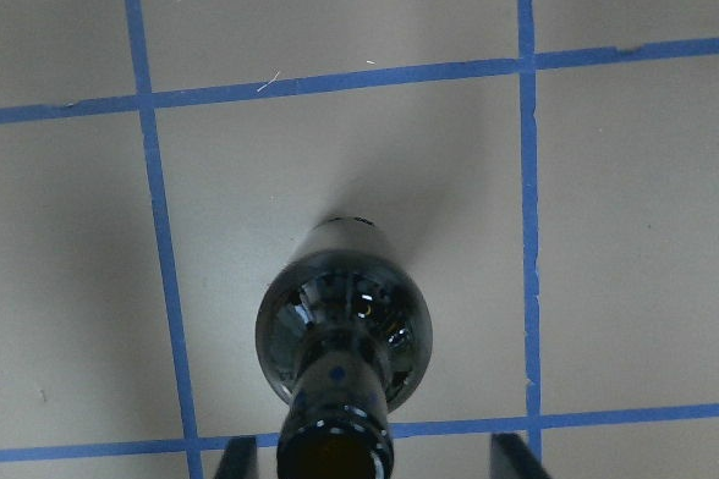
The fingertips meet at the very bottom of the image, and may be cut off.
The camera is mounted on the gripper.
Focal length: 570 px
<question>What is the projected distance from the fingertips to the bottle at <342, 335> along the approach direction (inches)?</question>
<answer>1.6 in forward.</answer>
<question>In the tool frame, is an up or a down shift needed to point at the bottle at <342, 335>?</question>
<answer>Up.</answer>
